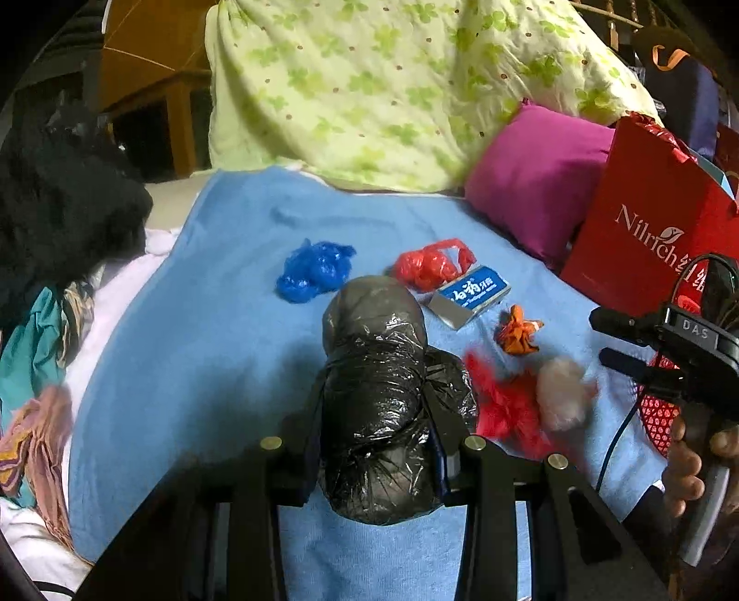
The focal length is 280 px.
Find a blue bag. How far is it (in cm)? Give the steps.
Pixel: (313, 270)
Opposite edges: (309, 301), (320, 242)
Size in pixels = √((320 - 309)² + (301 - 242)²) = 60 px
Physical size ≈ 7.8 cm
Distance = focal length · physical size / size in pixels = 280 · 7.8 / 60 = 36.4 cm
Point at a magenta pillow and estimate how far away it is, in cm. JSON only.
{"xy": [531, 190], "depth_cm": 44.7}
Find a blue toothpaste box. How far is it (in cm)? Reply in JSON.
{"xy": [470, 296], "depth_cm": 31.2}
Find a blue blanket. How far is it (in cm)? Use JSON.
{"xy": [193, 370], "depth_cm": 26.7}
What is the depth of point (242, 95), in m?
0.649
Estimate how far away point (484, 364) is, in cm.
28.7
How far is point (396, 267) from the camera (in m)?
0.372
